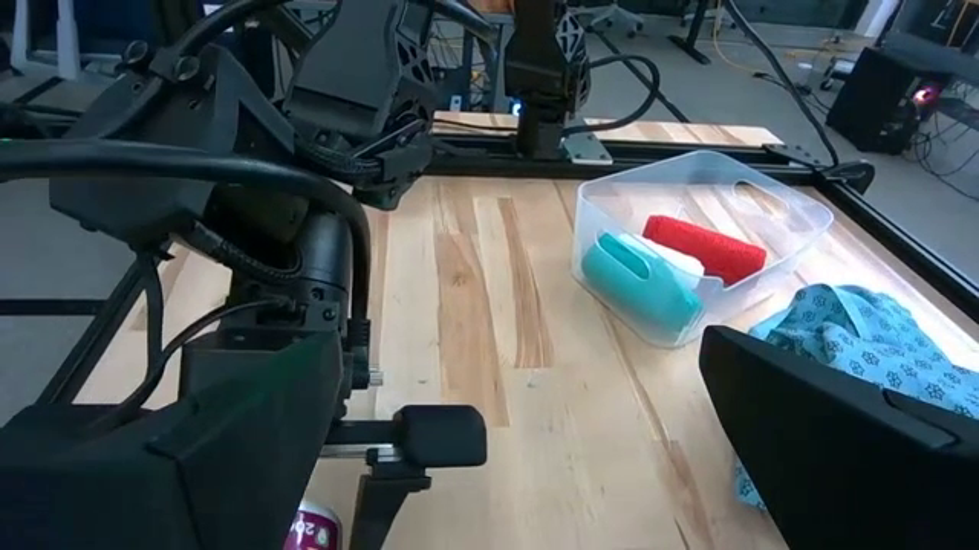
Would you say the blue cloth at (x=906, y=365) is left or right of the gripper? right
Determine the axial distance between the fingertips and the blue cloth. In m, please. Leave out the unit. 0.140
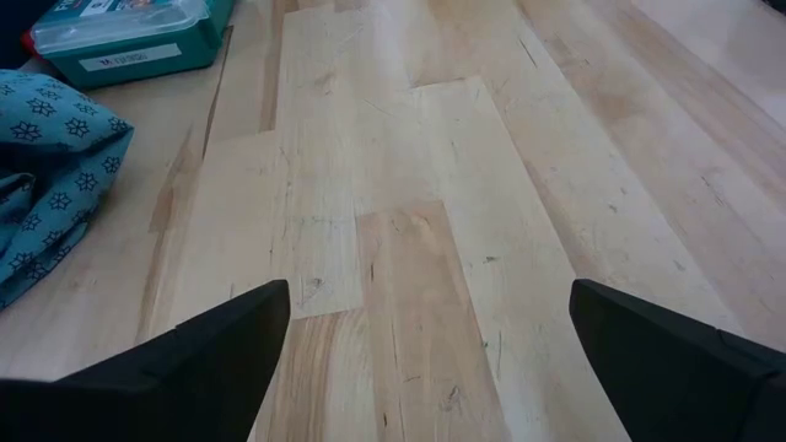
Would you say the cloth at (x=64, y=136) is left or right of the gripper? left
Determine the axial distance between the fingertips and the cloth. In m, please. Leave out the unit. 0.097
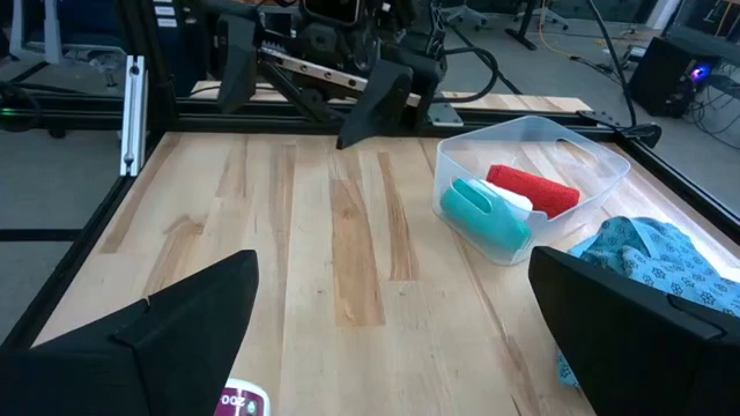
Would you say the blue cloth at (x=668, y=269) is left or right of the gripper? right
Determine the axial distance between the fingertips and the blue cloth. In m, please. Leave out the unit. 0.146
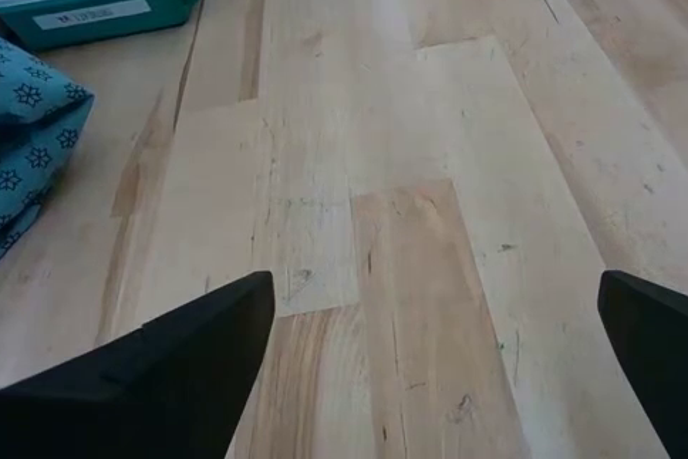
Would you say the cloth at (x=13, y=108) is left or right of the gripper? left
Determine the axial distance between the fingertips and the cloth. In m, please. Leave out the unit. 0.096
